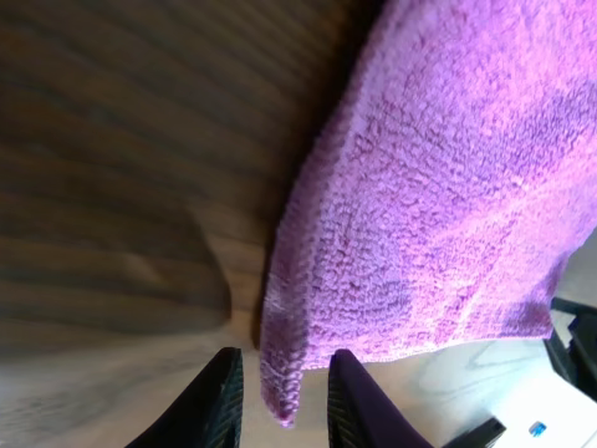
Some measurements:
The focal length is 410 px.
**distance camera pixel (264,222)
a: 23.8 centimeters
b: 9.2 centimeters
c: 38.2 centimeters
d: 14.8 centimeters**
b

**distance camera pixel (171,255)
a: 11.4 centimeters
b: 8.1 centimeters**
b

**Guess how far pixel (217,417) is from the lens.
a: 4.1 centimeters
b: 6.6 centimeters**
b

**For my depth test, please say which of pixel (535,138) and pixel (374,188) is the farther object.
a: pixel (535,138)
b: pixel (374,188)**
a

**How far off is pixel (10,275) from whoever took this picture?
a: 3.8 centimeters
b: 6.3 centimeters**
b

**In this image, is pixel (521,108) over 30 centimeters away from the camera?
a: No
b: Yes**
a

